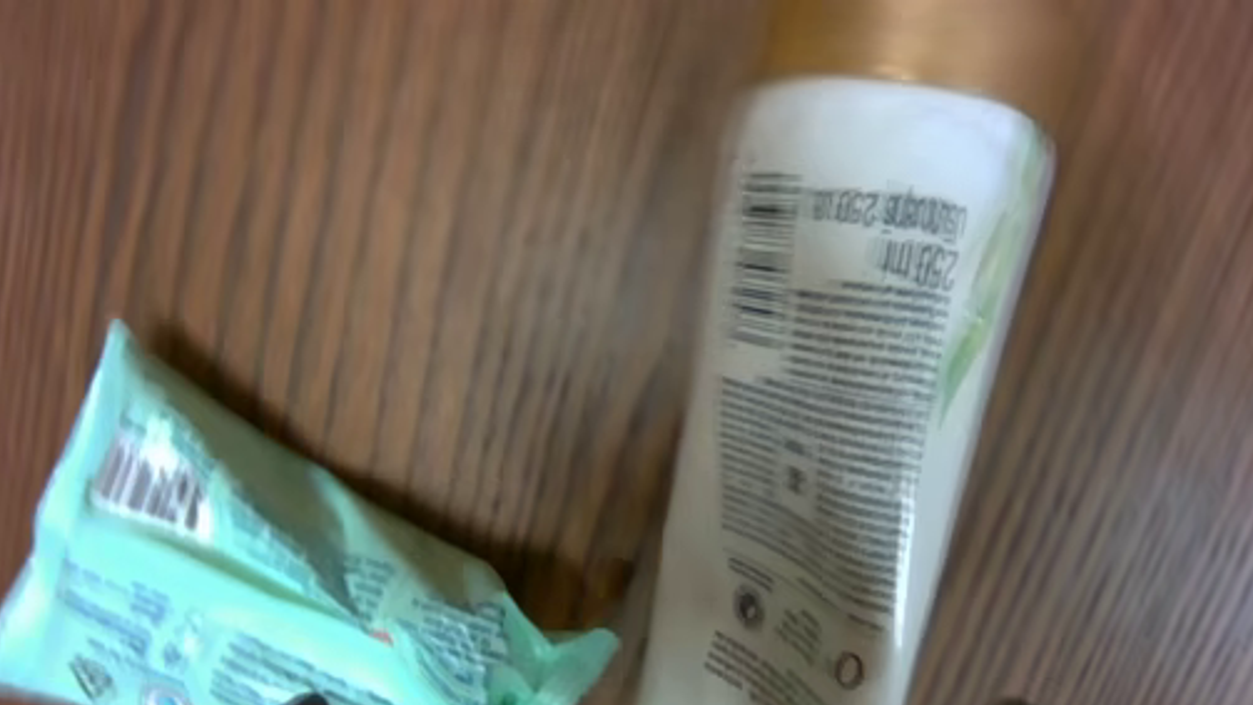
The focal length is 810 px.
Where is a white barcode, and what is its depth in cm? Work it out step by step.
Position in the image: (145, 484)
Edge pixels: (144, 518), (172, 454)
Span in pixels = sqrt((172 - 144)^2 + (518 - 454)^2) = 70 px
Physical span: about 1.5 cm
Distance from the camera = focal length * physical span / span in pixels = 810 * 1.5 / 70 = 17.4 cm
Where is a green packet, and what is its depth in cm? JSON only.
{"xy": [222, 589], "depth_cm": 16.5}
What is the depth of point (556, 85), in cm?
16.4
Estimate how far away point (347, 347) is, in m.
0.179
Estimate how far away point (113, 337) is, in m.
0.173
